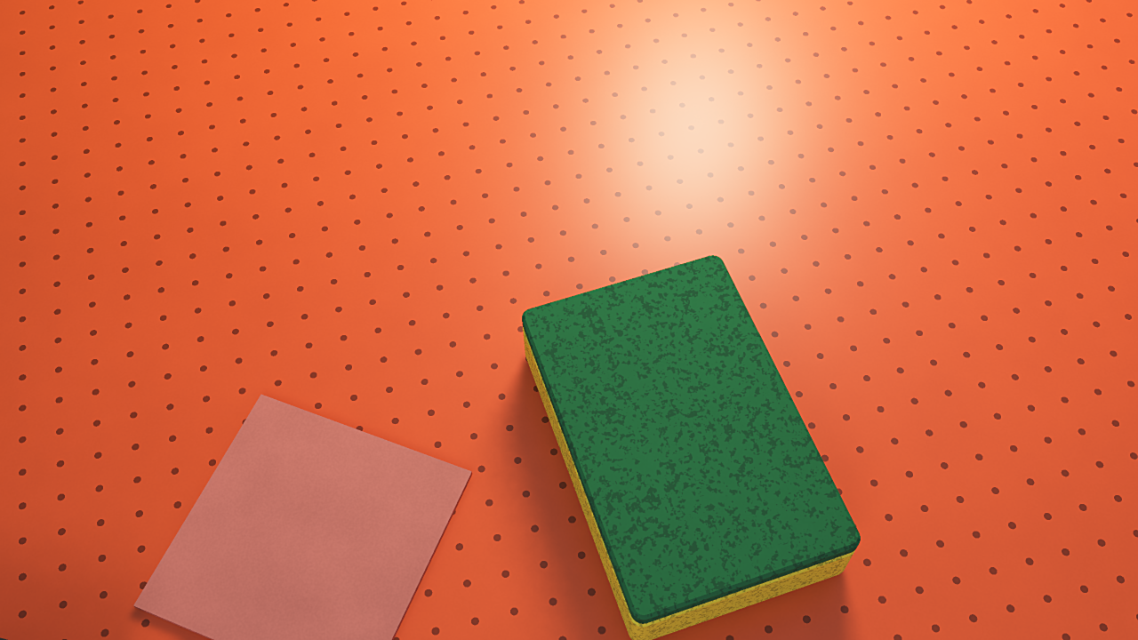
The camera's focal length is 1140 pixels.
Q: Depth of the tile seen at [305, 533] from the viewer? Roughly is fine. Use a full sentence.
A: The distance between the lens and the tile seen at [305, 533] is 14 inches.
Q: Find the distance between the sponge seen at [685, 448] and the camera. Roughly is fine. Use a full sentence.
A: By my estimate, the sponge seen at [685, 448] is 14 inches from the camera.
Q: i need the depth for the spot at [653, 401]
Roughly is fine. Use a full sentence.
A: The estimated depth of the spot at [653, 401] from the camera is 14 inches.
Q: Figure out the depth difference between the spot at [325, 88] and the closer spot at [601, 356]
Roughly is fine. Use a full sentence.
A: The range offset of the spot at [325, 88] beyond the spot at [601, 356] is 4 inches.
